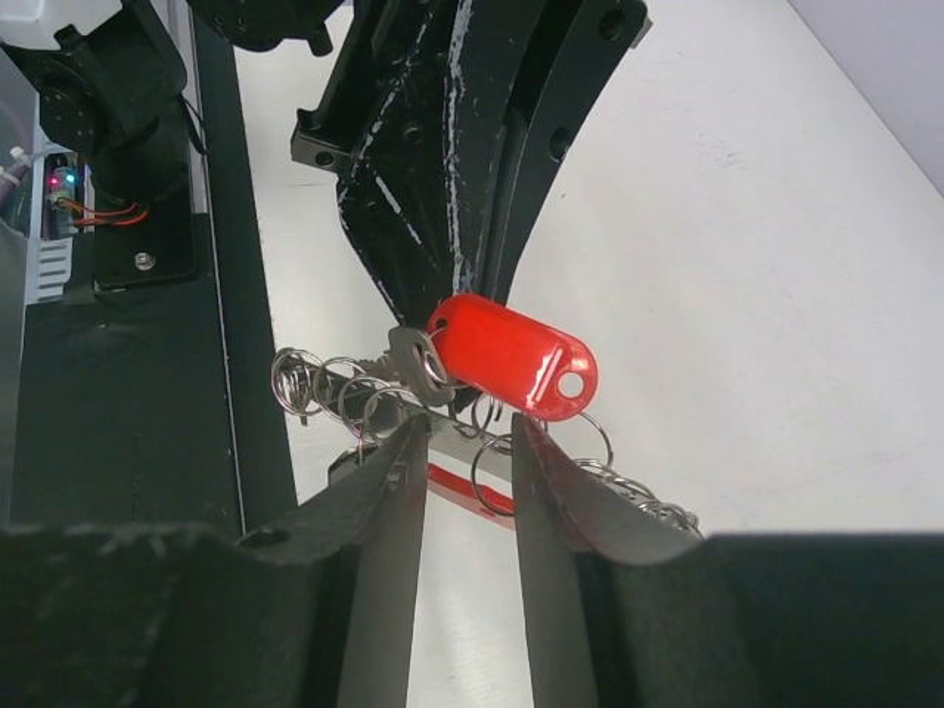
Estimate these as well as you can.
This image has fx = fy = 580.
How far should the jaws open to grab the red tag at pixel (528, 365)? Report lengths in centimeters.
Probably around 2.2 cm.
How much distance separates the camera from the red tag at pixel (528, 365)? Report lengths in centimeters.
Looks like 14.7 cm.
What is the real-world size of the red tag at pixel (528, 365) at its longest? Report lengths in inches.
close to 2.0 in
